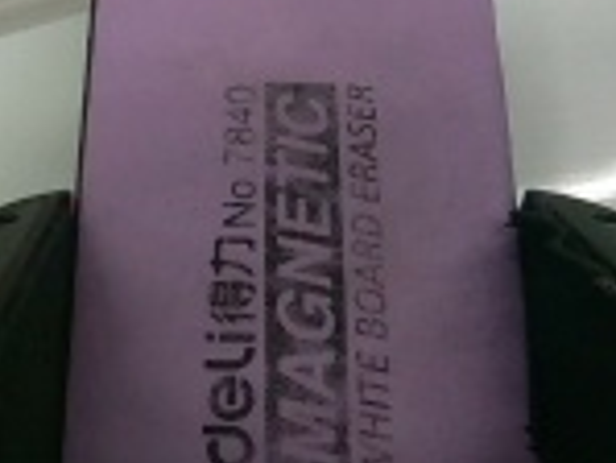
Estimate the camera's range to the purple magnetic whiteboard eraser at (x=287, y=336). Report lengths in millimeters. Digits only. 87
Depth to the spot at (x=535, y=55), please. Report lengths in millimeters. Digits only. 146
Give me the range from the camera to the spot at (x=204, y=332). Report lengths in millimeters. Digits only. 86
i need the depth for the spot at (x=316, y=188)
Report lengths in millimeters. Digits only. 93
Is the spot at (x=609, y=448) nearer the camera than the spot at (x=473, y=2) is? yes
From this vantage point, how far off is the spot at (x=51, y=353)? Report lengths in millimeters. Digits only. 80
